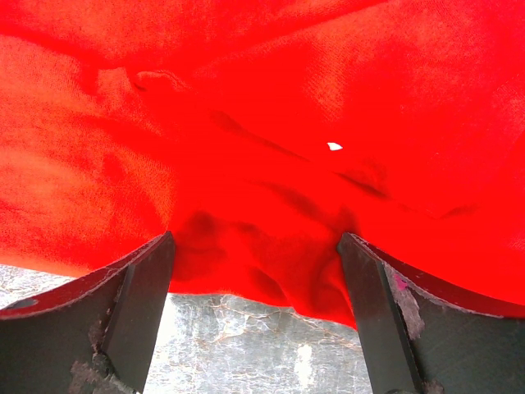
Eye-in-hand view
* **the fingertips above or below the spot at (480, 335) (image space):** Above.
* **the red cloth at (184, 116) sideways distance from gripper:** 30 mm left.
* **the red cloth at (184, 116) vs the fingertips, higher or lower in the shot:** Higher.
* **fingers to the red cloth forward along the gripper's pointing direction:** 34 mm.
